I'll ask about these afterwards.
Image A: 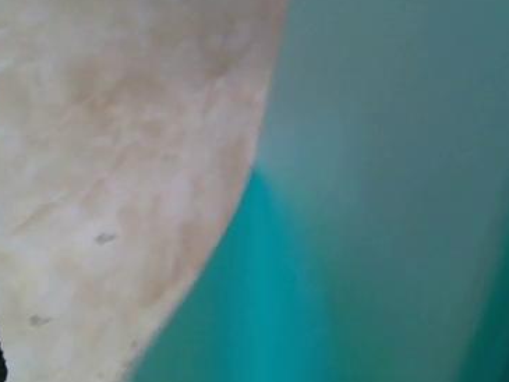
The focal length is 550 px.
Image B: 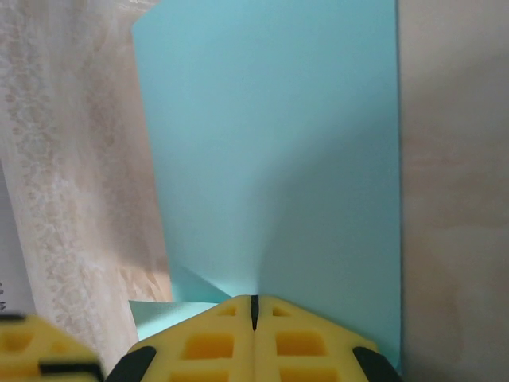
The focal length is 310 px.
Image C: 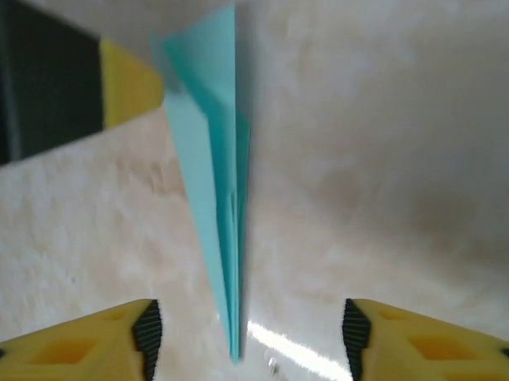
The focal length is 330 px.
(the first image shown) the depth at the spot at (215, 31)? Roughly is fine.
375 millimetres or so.

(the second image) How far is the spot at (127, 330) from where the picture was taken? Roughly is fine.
That's 194 millimetres.

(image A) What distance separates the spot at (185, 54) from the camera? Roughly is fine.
Its depth is about 340 millimetres.

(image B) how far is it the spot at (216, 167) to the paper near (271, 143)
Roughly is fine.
Best guess: 25 millimetres.

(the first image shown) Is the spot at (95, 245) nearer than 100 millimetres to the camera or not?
no

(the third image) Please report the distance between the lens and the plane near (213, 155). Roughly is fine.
I'd say 190 millimetres.

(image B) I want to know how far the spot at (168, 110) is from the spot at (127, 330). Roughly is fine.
Estimated: 149 millimetres.

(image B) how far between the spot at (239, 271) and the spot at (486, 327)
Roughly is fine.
It comes to 65 millimetres.

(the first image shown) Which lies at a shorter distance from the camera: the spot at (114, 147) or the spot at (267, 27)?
The spot at (114, 147) is nearer the lens.

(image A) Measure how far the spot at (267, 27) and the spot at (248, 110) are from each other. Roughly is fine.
Looks like 79 millimetres.

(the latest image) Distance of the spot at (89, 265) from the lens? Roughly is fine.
Roughly 246 millimetres.

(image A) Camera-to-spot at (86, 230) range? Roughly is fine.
272 millimetres from the camera.

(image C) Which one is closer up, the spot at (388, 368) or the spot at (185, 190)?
Looks like the spot at (388, 368).

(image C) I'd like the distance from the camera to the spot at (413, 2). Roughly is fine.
Somewhere near 147 millimetres.

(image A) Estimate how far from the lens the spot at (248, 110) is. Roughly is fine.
The depth is 434 millimetres.

